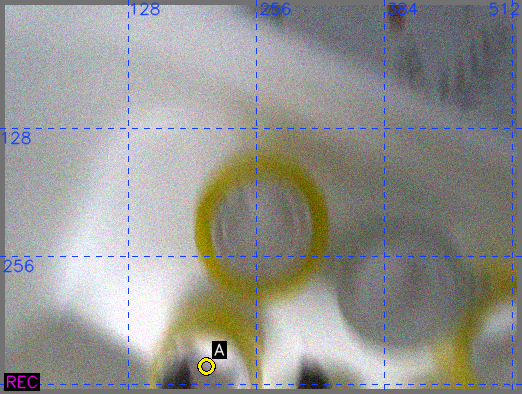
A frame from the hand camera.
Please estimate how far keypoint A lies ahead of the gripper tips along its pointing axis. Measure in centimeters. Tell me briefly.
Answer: 2.6 cm along the approach axis.
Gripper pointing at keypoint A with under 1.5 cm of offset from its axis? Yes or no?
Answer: No
